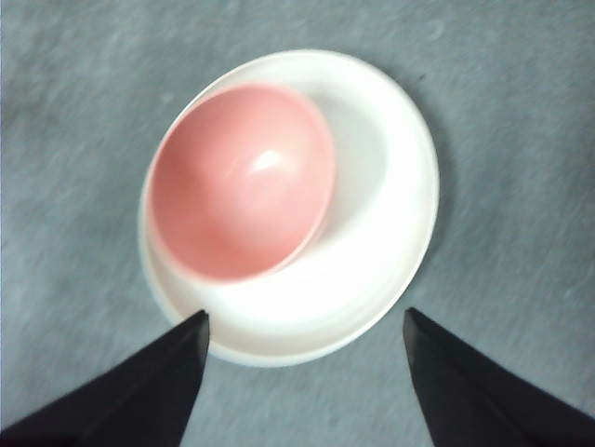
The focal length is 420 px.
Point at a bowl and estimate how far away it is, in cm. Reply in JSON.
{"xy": [244, 182], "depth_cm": 30.4}
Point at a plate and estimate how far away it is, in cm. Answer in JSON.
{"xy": [381, 206], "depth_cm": 26.7}
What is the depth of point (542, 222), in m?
0.244
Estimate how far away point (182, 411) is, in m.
0.103
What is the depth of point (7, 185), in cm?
37.0
